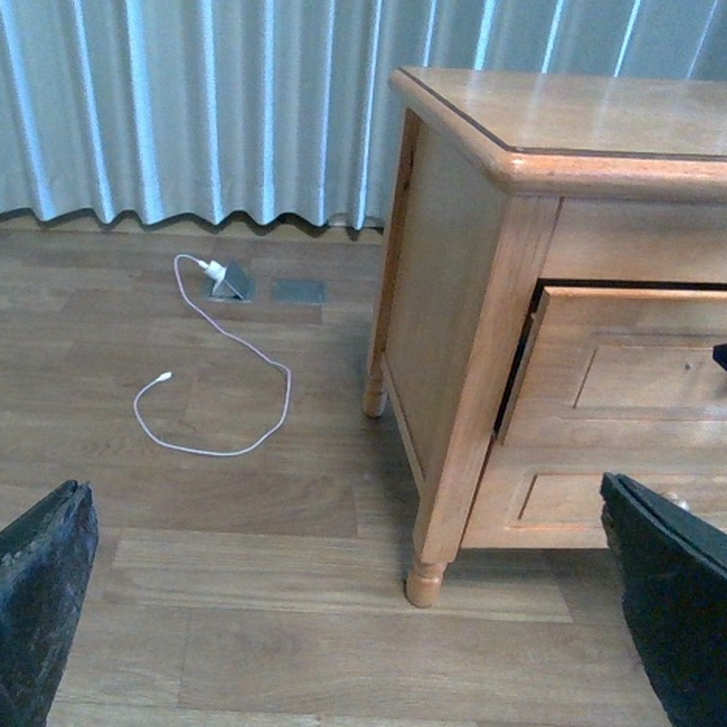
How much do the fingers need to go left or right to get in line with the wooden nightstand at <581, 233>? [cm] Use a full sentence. The side offset from the fingertips to the wooden nightstand at <581, 233> works out to 20.9 cm right.
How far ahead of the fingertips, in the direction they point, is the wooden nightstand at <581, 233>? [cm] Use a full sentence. The fingertips would draw level with the wooden nightstand at <581, 233> after a forward move of 35.8 cm.
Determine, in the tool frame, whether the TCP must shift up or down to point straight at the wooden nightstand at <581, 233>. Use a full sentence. In the tool frame, pointing straight at the wooden nightstand at <581, 233> requires the gripper to move down.
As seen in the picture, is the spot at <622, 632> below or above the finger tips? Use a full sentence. In the picture, the spot at <622, 632> is below the finger tips.
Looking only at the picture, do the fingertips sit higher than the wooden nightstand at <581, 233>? No.
